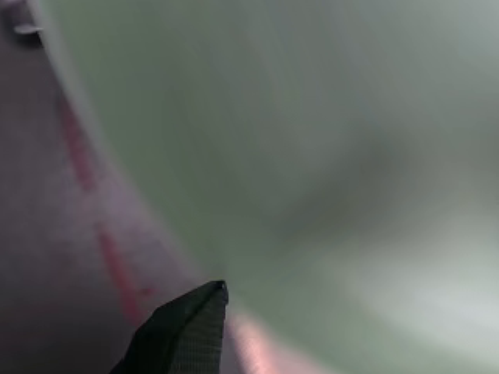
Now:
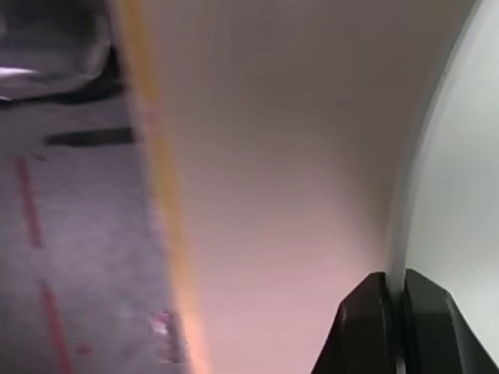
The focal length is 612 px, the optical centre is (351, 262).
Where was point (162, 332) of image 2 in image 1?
hidden
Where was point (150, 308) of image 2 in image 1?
hidden
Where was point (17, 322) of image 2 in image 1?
[78, 268]
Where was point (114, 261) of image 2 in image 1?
hidden
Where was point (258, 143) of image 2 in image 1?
out of view
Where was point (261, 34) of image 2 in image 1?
out of view
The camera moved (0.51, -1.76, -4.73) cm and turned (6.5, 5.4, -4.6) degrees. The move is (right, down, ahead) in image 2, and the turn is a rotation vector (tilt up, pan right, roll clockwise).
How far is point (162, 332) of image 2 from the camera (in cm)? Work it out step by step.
Same point in image 1: hidden, so can't triangulate
Depth by eye ≈ 105.2 cm
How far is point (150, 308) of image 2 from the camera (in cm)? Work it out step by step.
Same point in image 1: hidden, so can't triangulate
Depth by eye ≈ 103.5 cm
